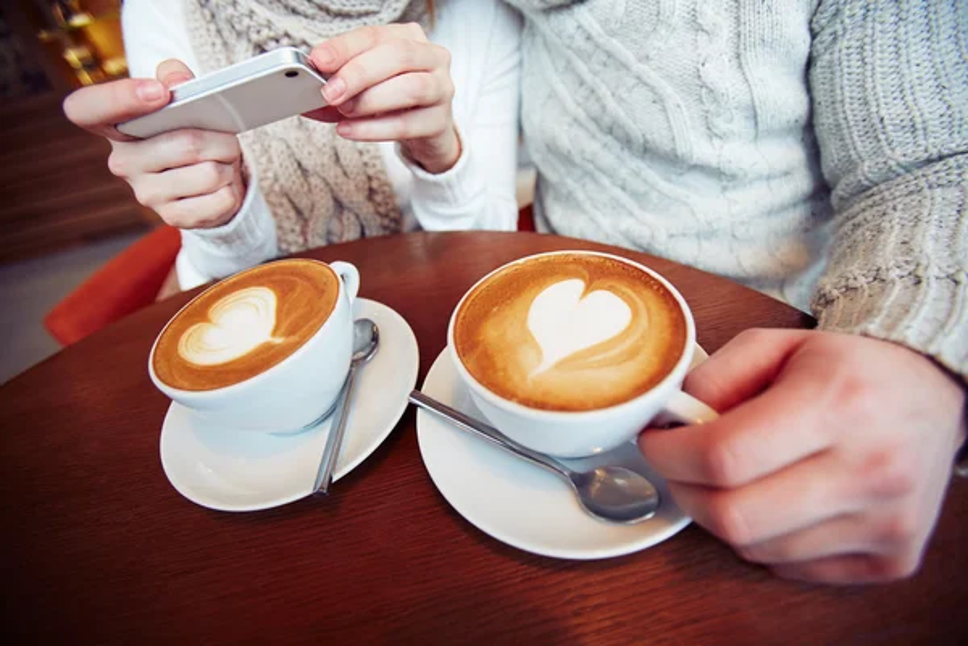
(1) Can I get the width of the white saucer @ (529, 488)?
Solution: Roughly 0.134 meters
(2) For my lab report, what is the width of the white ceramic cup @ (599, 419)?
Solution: Roughly 0.108 meters
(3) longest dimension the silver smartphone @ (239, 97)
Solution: Roughly 0.122 meters
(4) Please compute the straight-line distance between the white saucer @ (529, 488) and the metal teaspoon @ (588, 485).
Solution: Roughly 0.029 meters
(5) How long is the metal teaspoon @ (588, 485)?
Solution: Roughly 0.128 meters
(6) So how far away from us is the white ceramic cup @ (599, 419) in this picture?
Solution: Roughly 0.255 meters
